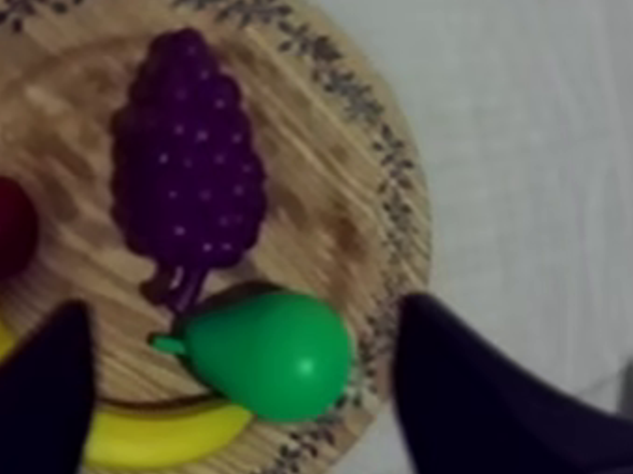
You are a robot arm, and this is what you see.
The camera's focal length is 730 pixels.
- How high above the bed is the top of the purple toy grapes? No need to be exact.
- 5 cm
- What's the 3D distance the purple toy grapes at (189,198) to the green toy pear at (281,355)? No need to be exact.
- 9 cm
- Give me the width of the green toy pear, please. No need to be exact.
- 8 cm
